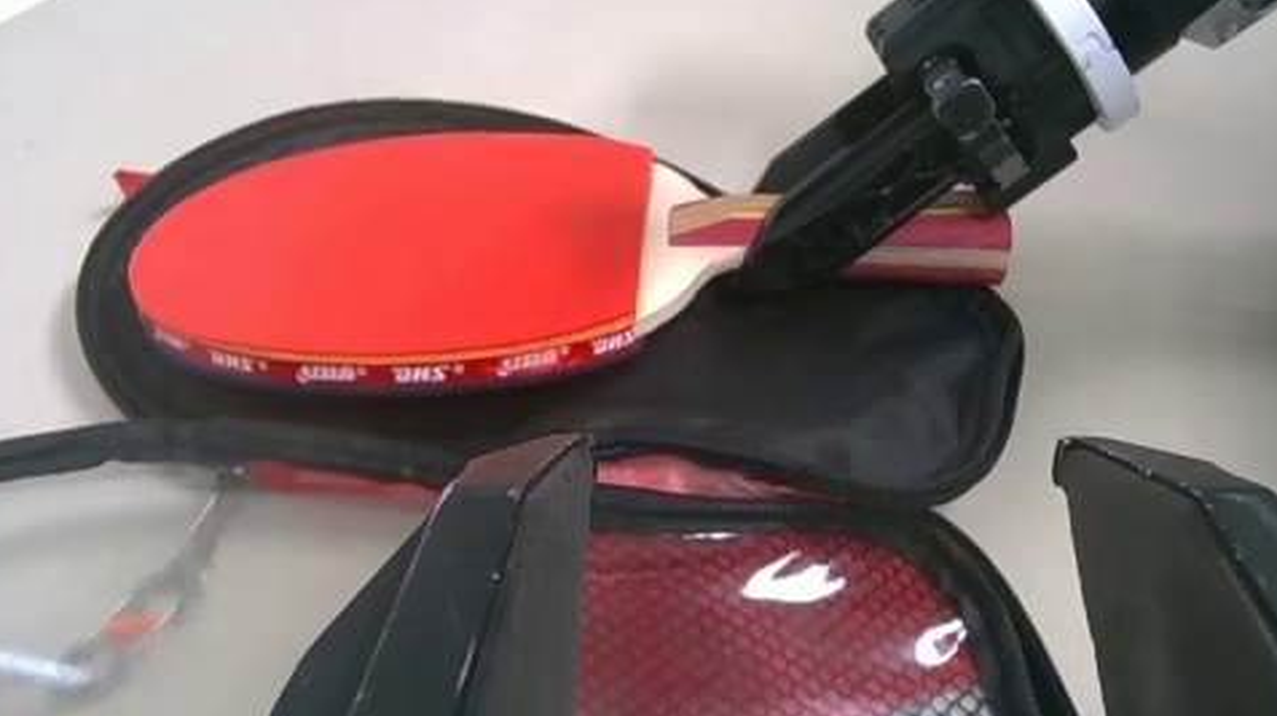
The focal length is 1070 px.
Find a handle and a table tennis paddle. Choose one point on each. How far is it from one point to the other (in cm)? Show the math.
Handle: pixel (961, 240), depth ≈ 29.9 cm
Table tennis paddle: pixel (411, 261), depth ≈ 29.5 cm
Offset across the image ≈ 15.3 cm
Depth offset = 29.9 - 29.5 = 0.4 cm
Total distance = √(offset across the image² + depth offset²) = √(15.3² + 0.4²) = 15.3 cm
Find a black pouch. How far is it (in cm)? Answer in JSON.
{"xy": [854, 387], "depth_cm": 27.6}
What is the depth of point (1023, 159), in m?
0.27
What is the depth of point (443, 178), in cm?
33.2
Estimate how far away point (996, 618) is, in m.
0.23
